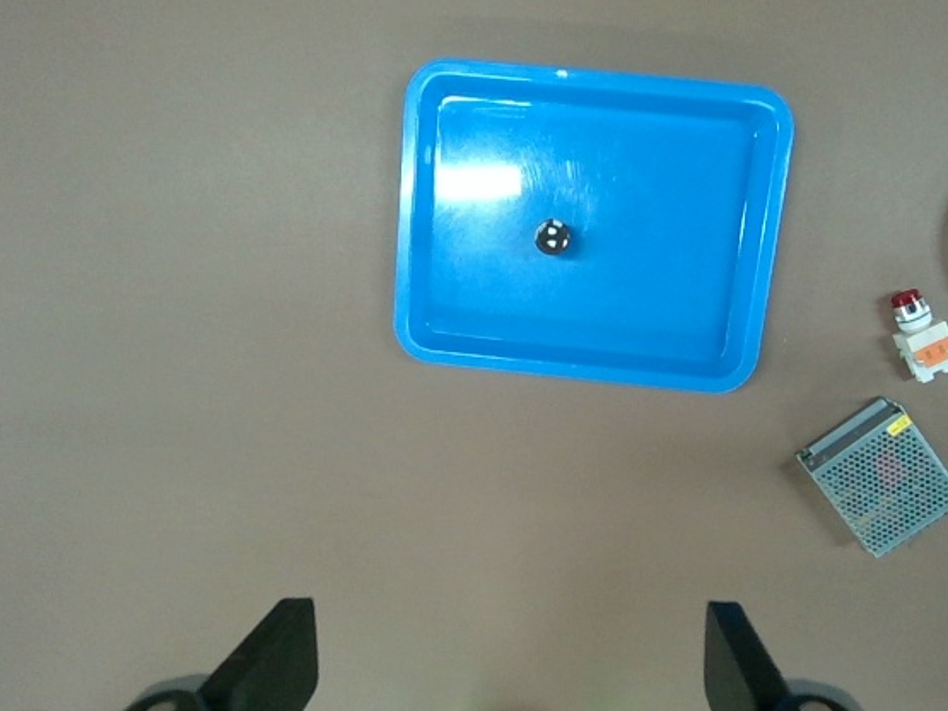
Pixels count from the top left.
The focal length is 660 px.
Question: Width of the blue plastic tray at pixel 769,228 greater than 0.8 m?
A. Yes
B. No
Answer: B

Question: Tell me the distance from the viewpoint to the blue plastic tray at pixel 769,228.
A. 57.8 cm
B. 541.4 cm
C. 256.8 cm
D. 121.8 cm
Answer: A

